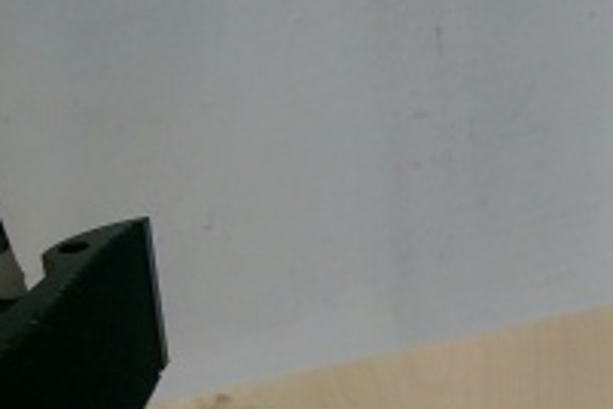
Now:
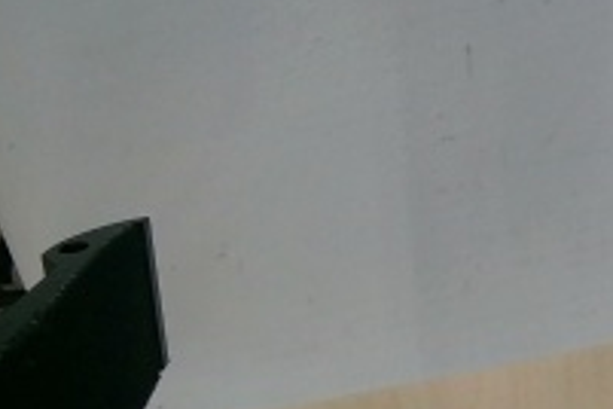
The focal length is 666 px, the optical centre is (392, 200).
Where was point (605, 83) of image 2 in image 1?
[563, 63]
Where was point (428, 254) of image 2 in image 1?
[403, 226]
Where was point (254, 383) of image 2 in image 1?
[238, 354]
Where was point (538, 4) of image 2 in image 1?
out of view
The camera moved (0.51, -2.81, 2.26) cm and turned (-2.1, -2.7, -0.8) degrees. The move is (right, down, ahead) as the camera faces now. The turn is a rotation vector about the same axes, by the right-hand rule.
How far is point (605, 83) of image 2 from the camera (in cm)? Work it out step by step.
In image 1: (563, 63)
Lens distortion: small
With the camera's turn undone = (563, 63) rotated by (2.1, 2.7, 0.8) degrees = (601, 38)
Disparity in y = 38 - 83 = -45 px
Pixels from centre = 38 - 200 = -162 px
Depth = (focal length * move down - pixels from centre * move ahead) / disparity = (666 * (-2.81) - (-162) * 2.26) / (-45) = (-1871.46 - (-366.12)) / (-45) = -1505.34 / (-45) = 33.5 cm
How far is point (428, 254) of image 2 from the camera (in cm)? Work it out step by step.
In image 1: (403, 226)
Lens distortion: small
With the camera's turn undone = (403, 226) rotated by (2.1, 2.7, 0.8) degrees = (434, 202)
Disparity in y = 202 - 254 = -52 px
Pixels from centre = 202 - 200 = 2 px
Depth = (focal length * move down - pixels from centre * move ahead) / disparity = (666 * (-2.81) - 2 * 2.26) / (-52) = (-1871.46 - 4.52) / (-52) = -1875.98 / (-52) = 36.1 cm
